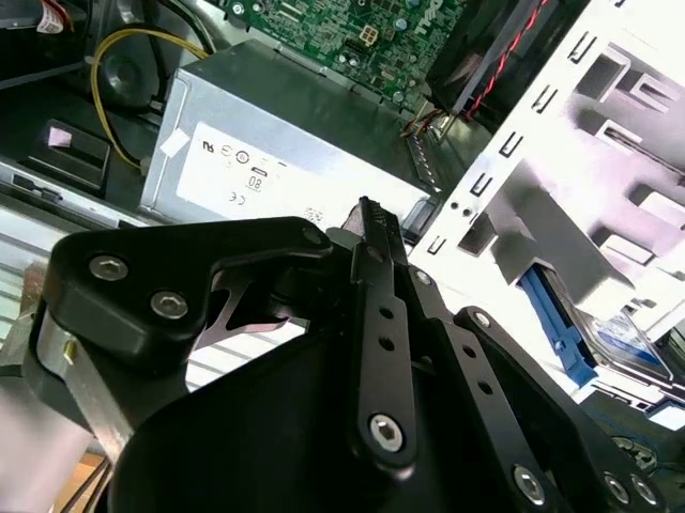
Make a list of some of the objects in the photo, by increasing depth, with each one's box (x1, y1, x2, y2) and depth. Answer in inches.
1. yellow cable: [90, 28, 209, 169]; 10.9 in
2. hard drive: [519, 266, 685, 413]; 11.5 in
3. blue drive bracket: [519, 266, 597, 388]; 11.9 in
4. green circuit board: [213, 0, 465, 112]; 12.0 in

